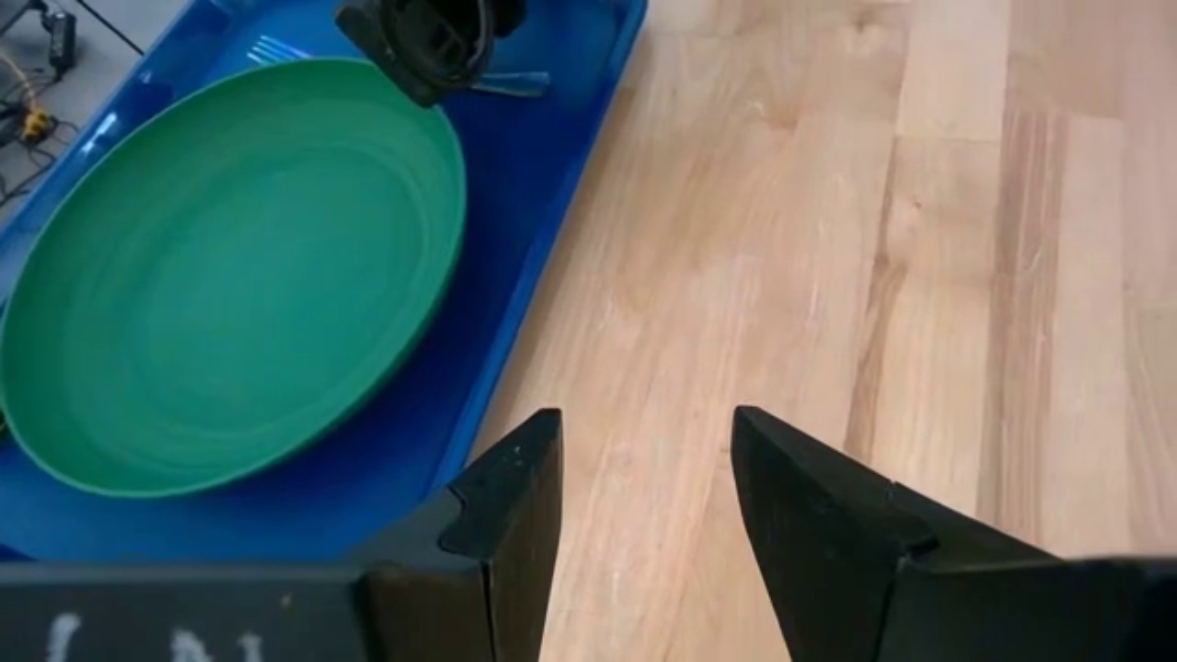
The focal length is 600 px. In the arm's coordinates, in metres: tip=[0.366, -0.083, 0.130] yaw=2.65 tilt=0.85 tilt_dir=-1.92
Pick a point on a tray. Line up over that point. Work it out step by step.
Tray: pixel (297, 513)
Spot straight below the gripper: (676, 555)
Error right in the image ≈ -0.170 m
Error up in the image ≈ 0.021 m
Image right, in the arm's axes = (cos(yaw), sin(yaw)) = (cos(2.65), sin(2.65)) = (-0.882, 0.472)
Image up, in the arm's axes = (-sin(yaw), cos(yaw)) = (-0.472, -0.882)
Move = error right × image right + error up × image up = -0.170 × (-0.882, 0.472) + 0.021 × (-0.472, -0.882) = (0.140, -0.099) m
New position = tip + move = (0.366, -0.083) + (0.140, -0.099) = (0.506, -0.182) m
Distance to move = √(0.140² + (-0.099)²) = 0.171 m
Lined up already (within 0.02 m)? 0.171 ≥ 0.02, so no
